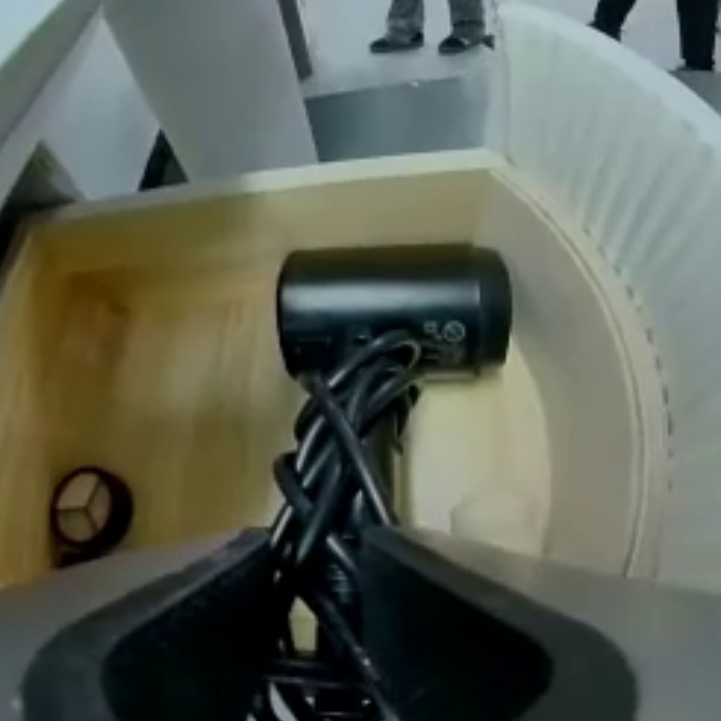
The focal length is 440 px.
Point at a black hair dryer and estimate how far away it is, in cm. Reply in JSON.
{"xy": [398, 310], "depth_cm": 21.7}
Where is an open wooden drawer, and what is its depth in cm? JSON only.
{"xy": [133, 389], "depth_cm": 28.8}
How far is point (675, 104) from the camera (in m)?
0.112
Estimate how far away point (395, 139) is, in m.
1.204
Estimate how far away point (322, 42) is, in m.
1.985
